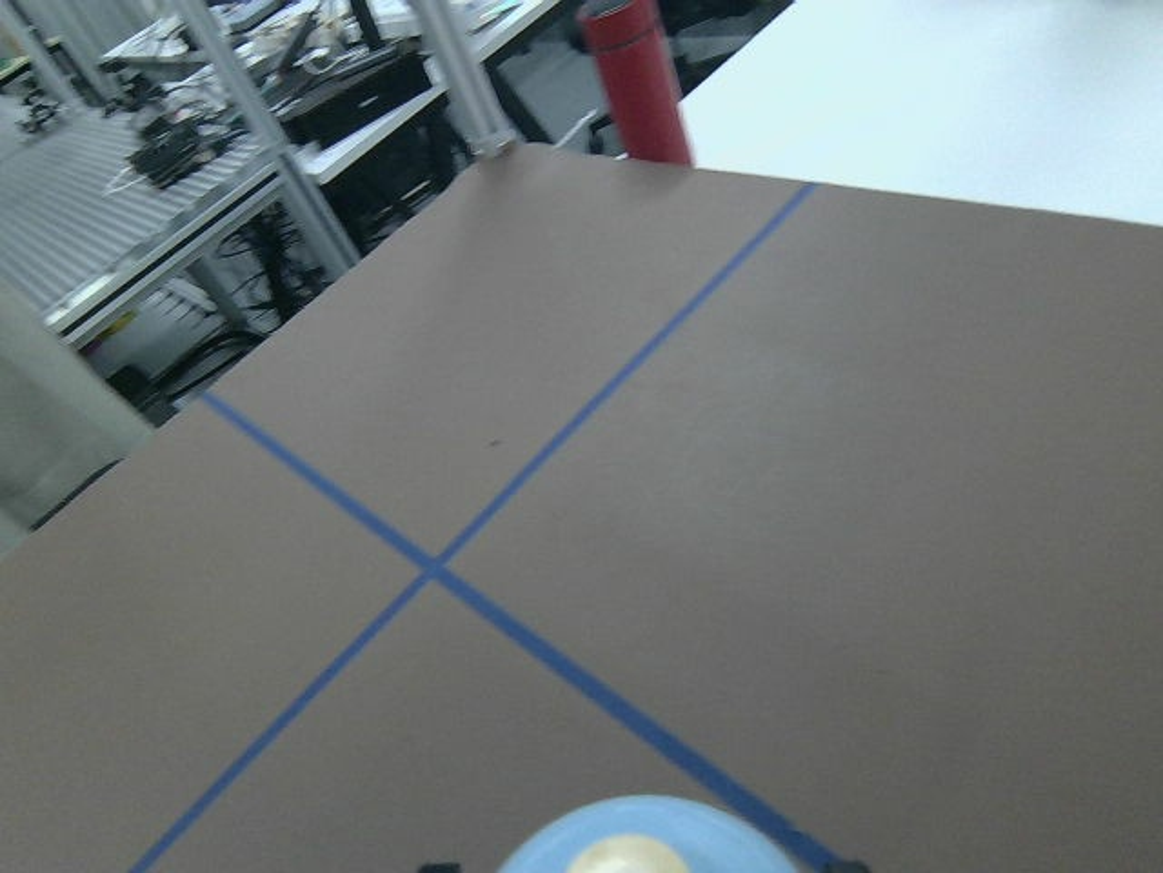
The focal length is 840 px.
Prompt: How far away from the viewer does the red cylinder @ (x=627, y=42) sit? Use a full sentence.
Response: The z-distance from the camera to the red cylinder @ (x=627, y=42) is 69.5 cm.

